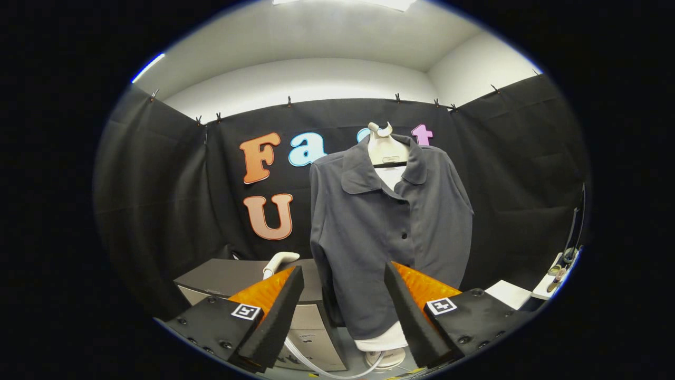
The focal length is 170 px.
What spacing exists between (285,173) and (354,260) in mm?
860

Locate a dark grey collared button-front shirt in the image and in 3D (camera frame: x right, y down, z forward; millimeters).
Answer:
(387,232), at (113, 101, 412)

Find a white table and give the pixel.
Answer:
(509, 293)

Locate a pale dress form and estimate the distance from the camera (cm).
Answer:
(386, 148), 45.5 cm

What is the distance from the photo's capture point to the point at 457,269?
0.394 meters

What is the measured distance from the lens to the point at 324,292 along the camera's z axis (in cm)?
40.7

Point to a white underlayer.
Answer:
[381,340]

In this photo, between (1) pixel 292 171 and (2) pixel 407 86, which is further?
(2) pixel 407 86

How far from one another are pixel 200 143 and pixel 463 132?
6.932 feet

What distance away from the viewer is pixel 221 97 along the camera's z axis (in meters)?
1.162

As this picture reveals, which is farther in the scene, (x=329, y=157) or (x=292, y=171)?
(x=292, y=171)

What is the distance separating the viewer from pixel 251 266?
59.9 cm

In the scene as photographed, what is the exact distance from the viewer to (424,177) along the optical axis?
423 mm

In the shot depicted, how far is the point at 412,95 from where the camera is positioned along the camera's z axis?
51.82 inches

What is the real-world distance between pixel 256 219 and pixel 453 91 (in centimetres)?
223.7

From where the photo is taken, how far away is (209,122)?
3.242 ft

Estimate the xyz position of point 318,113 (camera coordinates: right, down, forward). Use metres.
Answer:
(-0.169, -0.683, 1.097)

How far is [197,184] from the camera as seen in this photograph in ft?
2.897

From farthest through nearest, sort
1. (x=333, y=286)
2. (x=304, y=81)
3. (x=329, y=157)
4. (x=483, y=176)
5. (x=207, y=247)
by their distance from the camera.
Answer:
1. (x=304, y=81)
2. (x=483, y=176)
3. (x=207, y=247)
4. (x=329, y=157)
5. (x=333, y=286)

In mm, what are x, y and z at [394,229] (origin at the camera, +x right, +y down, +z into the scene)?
(129, 93, 412)

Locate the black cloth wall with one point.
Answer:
[158,184]

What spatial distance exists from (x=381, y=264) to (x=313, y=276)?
23.5 centimetres

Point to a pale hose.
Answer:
(300,357)
